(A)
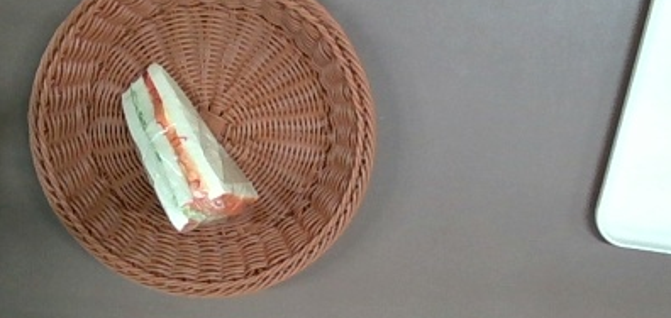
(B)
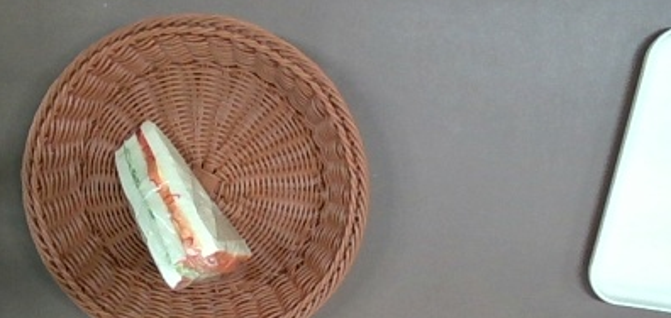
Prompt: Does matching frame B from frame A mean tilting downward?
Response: No.

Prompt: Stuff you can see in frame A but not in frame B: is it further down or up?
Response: Down.

